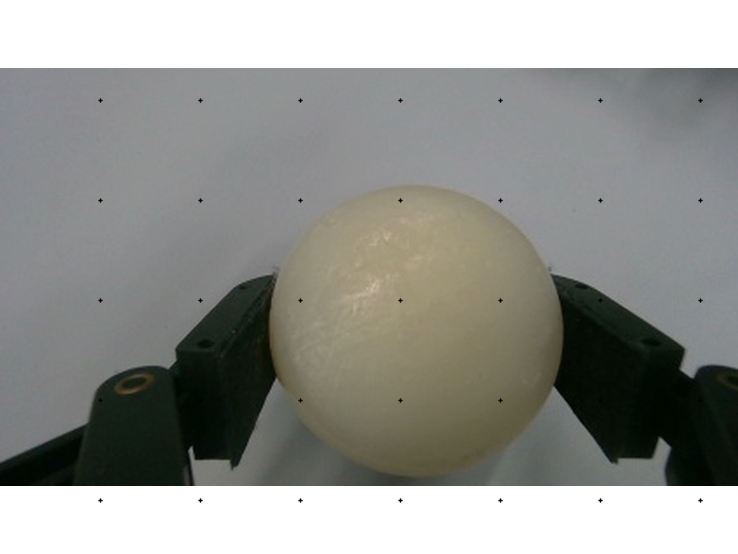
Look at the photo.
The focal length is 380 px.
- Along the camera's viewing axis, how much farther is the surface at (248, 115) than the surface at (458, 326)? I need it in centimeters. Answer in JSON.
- {"estimate_cm": 9.3}
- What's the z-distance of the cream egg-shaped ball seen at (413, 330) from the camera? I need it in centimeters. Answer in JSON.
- {"estimate_cm": 7.1}
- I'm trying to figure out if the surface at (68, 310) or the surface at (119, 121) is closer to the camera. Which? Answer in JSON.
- {"estimate": "surface at (68, 310)"}
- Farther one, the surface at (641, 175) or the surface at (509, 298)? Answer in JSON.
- {"estimate": "surface at (641, 175)"}
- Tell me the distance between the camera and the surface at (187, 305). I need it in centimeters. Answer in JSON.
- {"estimate_cm": 13.3}
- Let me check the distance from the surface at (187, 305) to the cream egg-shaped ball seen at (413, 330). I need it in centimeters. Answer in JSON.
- {"estimate_cm": 9.5}
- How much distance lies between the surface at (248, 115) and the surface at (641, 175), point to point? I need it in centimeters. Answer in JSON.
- {"estimate_cm": 16.5}
